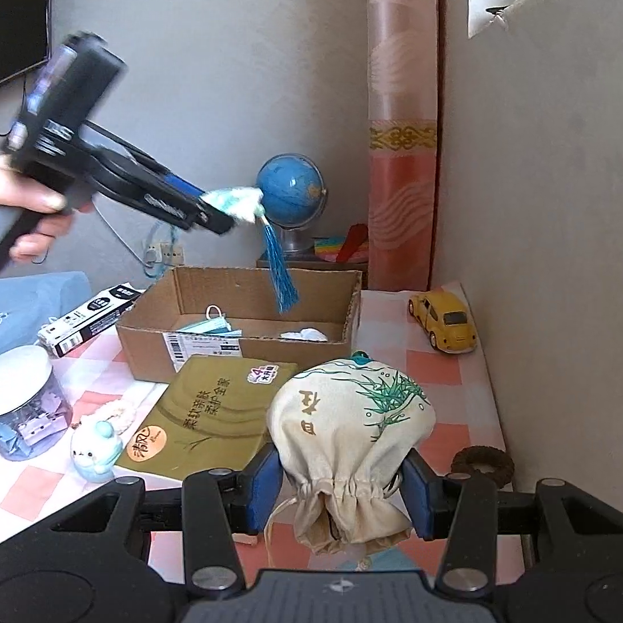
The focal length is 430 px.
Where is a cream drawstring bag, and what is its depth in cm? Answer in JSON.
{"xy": [350, 439], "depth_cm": 12.5}
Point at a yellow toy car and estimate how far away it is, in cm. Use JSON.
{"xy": [445, 320], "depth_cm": 43.9}
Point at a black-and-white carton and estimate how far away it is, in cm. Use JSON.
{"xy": [93, 317], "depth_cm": 49.9}
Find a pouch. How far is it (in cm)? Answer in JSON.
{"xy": [236, 203], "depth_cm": 31.7}
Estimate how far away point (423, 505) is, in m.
0.100
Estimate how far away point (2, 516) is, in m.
0.256
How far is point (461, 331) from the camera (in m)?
0.436
